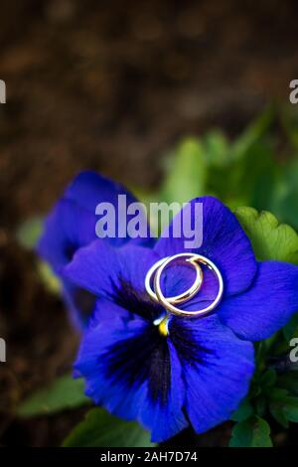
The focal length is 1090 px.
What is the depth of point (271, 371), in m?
0.359
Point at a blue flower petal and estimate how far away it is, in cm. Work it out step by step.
Pixel: (133, 373)
Edges: (94, 324), (178, 431)
Size in pixels = √((178 - 94)² + (431 - 324)²) = 136 px
Physical size ≈ 4.4 cm
Distance = focal length · physical size / size in pixels = 1090 · 4.4 / 136 = 35.3 cm
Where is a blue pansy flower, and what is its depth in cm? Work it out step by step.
Pixel: (78, 233)
Edges: (76, 326), (90, 171)
Size in pixels = √((90 - 76)² + (326 - 171)²) = 156 px
Physical size ≈ 5.8 cm
Distance = focal length · physical size / size in pixels = 1090 · 5.8 / 156 = 40.5 cm
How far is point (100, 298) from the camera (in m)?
0.371
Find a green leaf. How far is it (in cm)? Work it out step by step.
Pixel: (106, 432)
Edges: (72, 431), (149, 434)
Size in pixels = √((149 - 72)² + (434 - 431)²) = 77 px
Physical size ≈ 2.7 cm
Distance = focal length · physical size / size in pixels = 1090 · 2.7 / 77 = 38.2 cm
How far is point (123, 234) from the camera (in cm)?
37.8
